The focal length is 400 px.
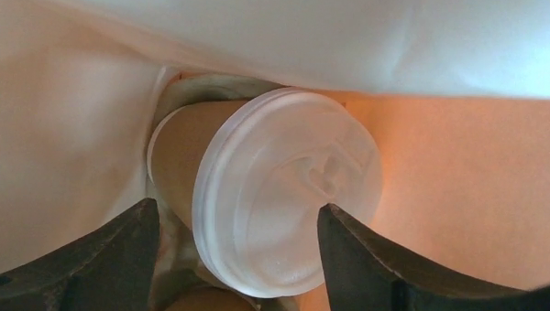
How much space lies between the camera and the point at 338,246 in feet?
0.394

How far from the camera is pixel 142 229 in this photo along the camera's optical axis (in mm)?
124

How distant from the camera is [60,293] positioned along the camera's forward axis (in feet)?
0.222

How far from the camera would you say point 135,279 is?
0.115m

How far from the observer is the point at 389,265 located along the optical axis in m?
0.088

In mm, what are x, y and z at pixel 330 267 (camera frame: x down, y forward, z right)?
(36, 129, 18)

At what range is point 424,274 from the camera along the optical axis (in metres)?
0.082

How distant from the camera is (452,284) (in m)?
0.075

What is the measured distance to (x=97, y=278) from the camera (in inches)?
3.36

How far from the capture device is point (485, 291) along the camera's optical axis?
7.0 centimetres
